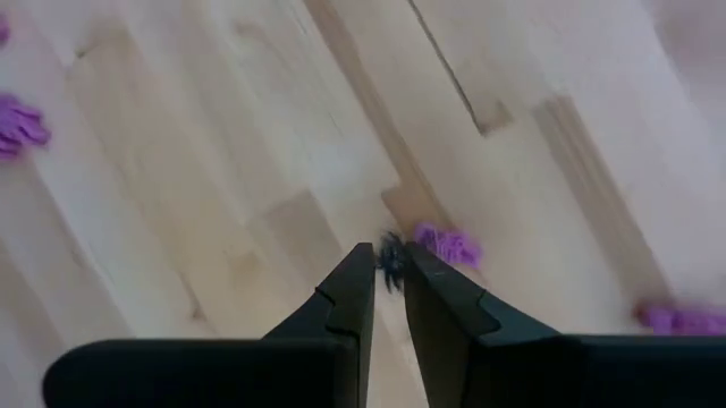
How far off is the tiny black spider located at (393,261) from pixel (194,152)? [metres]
About 0.119 m.
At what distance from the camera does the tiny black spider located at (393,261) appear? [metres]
About 0.187 m.
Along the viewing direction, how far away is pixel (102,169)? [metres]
About 0.203 m.
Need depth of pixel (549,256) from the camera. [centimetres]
About 17.9 cm.
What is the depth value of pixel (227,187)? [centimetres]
About 19.5 cm.
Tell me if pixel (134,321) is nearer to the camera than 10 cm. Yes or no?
No.
